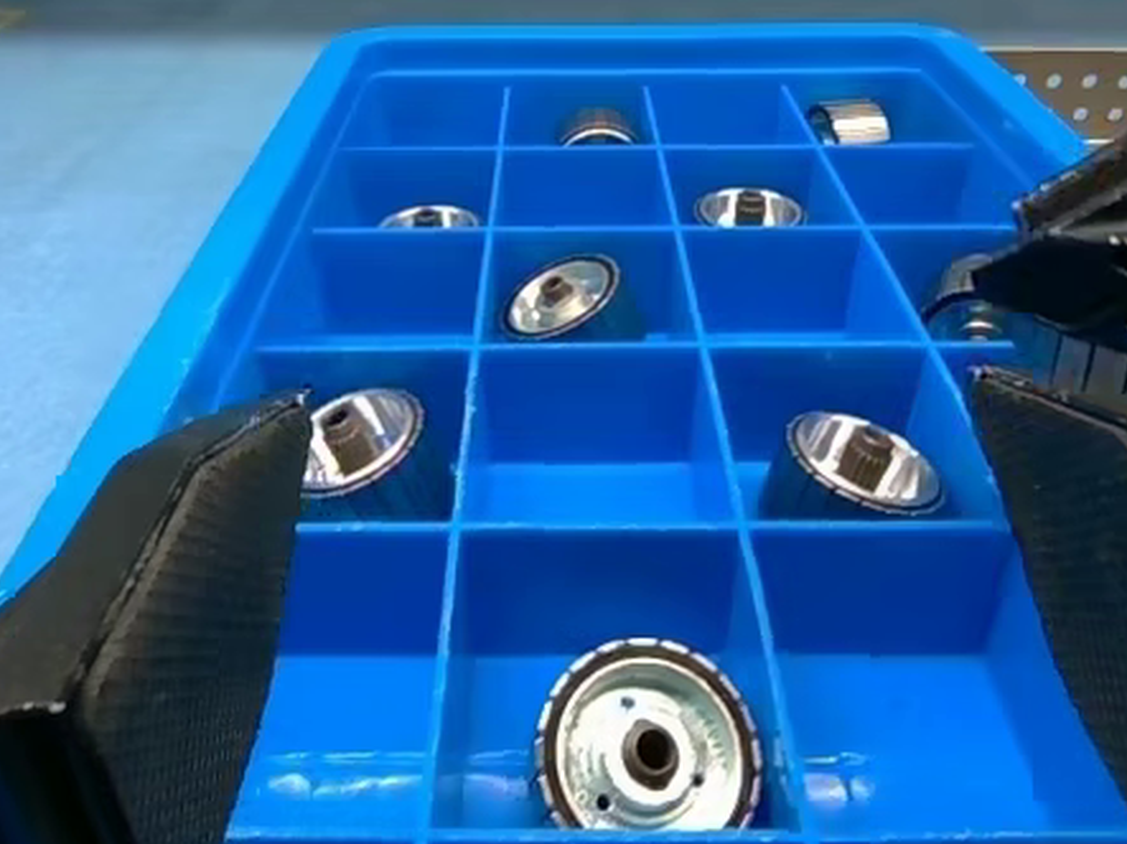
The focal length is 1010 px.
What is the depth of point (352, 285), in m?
0.279
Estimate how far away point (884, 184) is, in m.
0.323
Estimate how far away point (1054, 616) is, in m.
0.088
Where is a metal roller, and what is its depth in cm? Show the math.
Position in the image: (649, 741)
Endpoints: (538, 734), (756, 734)
Apparent size = 756 - 538 = 218 px
Actual size: about 3.3 cm
Distance = focal length * actual size / apparent size = 1010 * 3.3 / 218 = 15.3 cm
